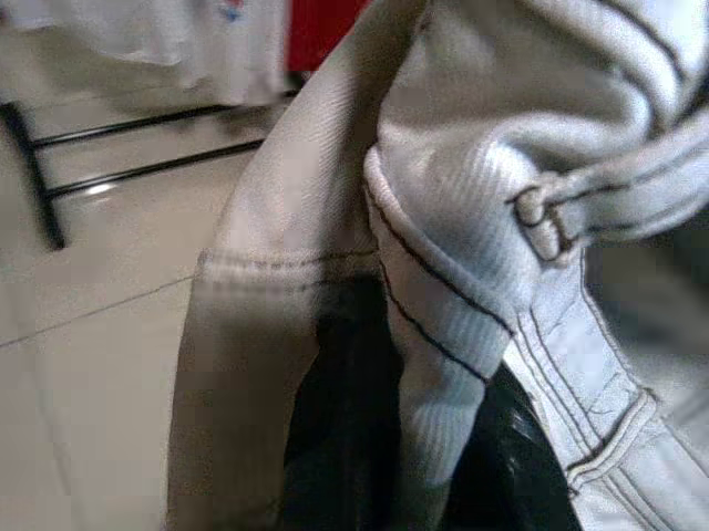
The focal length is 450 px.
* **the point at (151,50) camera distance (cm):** 70.0
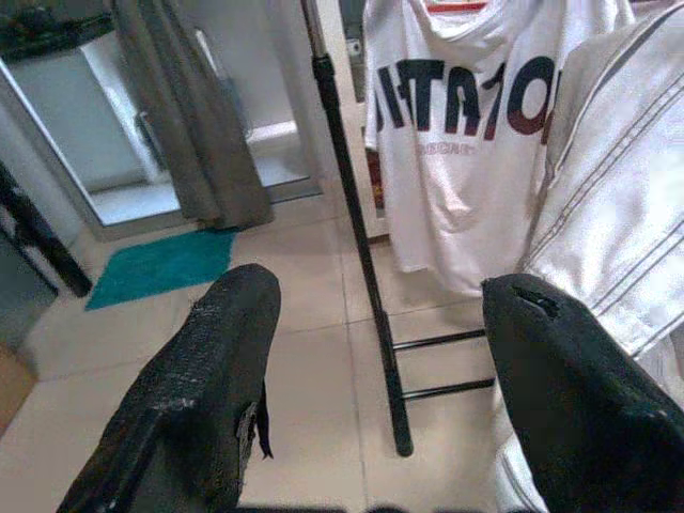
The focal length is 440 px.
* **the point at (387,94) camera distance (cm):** 68.7
